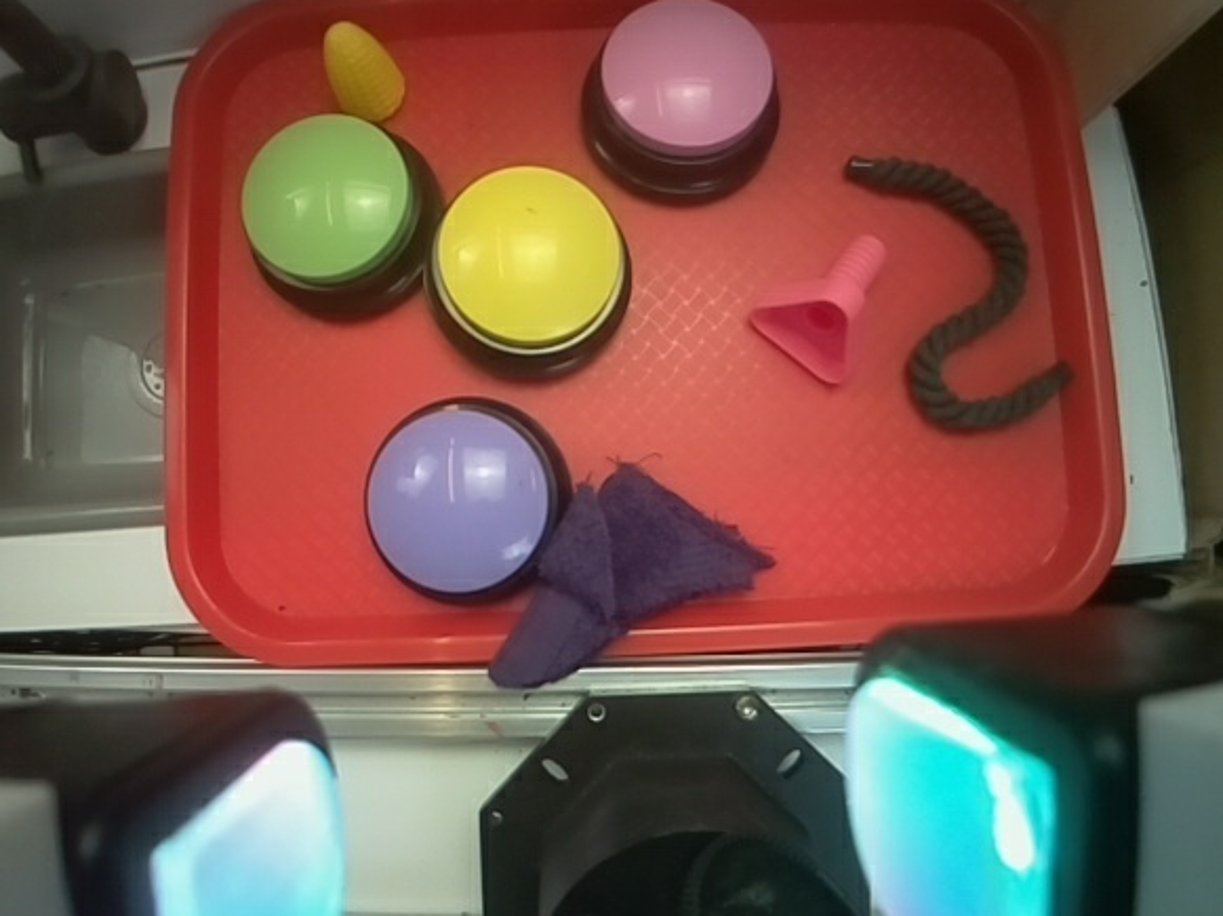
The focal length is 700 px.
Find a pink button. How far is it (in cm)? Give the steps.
Pixel: (685, 87)
Edge pixels: (600, 80), (773, 80)
Span in the image = 773 - 600 = 173 px
True span: about 7.1 cm
Depth = focal length * true span / span in the image = 700 * 7.1 / 173 = 28.7 cm
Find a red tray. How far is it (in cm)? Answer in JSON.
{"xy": [870, 540], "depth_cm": 29.5}
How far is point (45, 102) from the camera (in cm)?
27.7
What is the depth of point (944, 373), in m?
0.30
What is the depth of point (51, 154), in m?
0.31
